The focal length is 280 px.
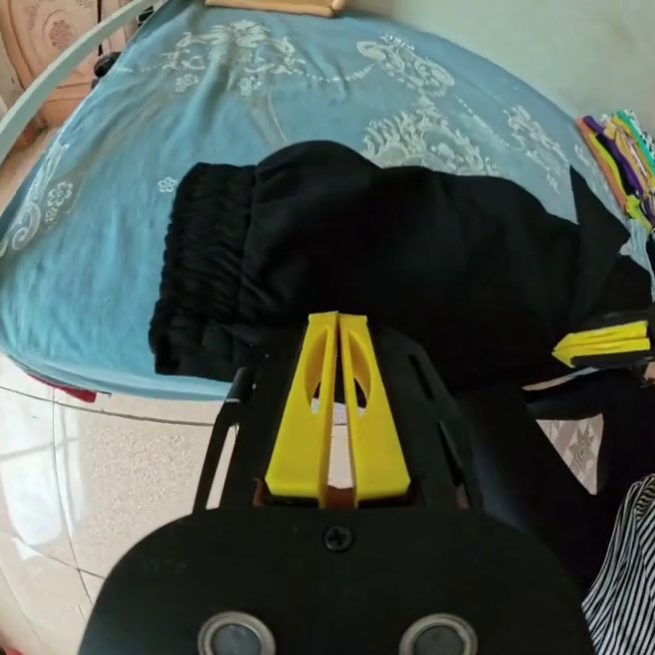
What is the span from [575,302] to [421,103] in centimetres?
51.8

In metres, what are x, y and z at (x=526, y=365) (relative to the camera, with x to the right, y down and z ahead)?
(0.292, 0.057, 0.348)

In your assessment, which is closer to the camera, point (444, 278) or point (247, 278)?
point (247, 278)

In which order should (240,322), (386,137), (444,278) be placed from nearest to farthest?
(240,322)
(444,278)
(386,137)

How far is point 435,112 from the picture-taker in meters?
0.46

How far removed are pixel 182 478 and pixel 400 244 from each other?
0.91 m

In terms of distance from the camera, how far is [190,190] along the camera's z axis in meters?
0.24

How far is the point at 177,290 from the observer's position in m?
0.22

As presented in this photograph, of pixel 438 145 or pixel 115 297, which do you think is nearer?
pixel 115 297

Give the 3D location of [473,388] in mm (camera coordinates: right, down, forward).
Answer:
(190, 80, 331)

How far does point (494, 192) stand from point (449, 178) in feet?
0.29

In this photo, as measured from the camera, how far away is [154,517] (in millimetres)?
699

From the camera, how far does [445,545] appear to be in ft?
0.14

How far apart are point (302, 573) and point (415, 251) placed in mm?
336

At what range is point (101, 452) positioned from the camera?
2.289ft

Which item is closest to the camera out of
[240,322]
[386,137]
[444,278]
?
[240,322]

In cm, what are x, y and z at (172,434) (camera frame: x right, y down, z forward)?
(-49.2, 33.7, 77.3)

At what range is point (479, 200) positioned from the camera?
36.6 cm

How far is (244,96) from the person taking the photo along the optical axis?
363 mm

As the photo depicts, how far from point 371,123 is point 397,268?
299mm

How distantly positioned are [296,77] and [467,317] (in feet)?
1.71

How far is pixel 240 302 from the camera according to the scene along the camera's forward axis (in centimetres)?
24.3

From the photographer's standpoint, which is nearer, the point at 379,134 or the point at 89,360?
the point at 89,360
